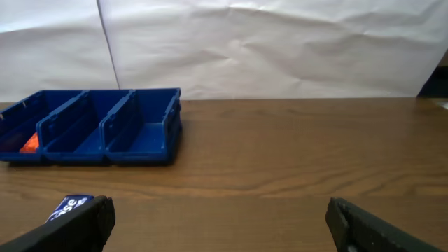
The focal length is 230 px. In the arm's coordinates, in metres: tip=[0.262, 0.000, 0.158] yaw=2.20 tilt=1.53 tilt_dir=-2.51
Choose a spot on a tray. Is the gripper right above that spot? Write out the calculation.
Tray: at (140, 143)
Where the gripper would land: below the image
Offset right in the image ~ -0.169 m
Offset up in the image ~ 0.291 m
Image right, in the arm's axes = (cos(yaw), sin(yaw)) = (cos(2.20), sin(2.20)) = (-0.589, 0.808)
Image up, in the arm's axes = (-sin(yaw), cos(yaw)) = (-0.808, -0.589)
Move = offset right * image right + offset up * image up = -0.169 * (-0.589, 0.808) + 0.291 * (-0.808, -0.589) = (-0.136, -0.308) m
New position = tip + move = (0.262, 0.000) + (-0.136, -0.308) = (0.126, -0.308) m
Length of the move = sqrt((-0.136)**2 + (-0.308)**2) = 0.337 m
Lined up (within 0.02 m)? 0.337 >= 0.02, so no
